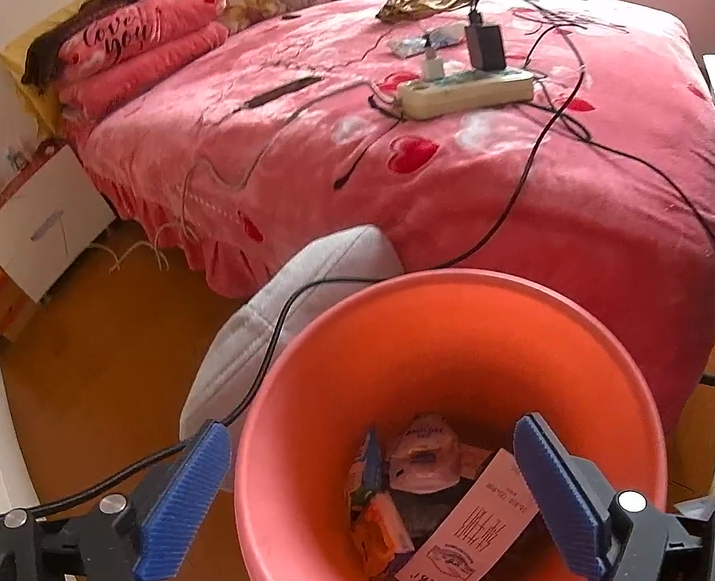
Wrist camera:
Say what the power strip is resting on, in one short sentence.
The power strip is resting on the bed.

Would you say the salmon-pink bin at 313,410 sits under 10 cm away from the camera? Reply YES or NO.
NO

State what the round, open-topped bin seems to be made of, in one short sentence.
It seems to be made of plastic.

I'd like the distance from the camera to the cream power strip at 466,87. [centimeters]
40.2 cm

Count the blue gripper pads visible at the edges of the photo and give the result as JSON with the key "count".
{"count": 2}

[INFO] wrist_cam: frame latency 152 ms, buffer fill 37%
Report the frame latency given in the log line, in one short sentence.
The frame latency is 152 ms.

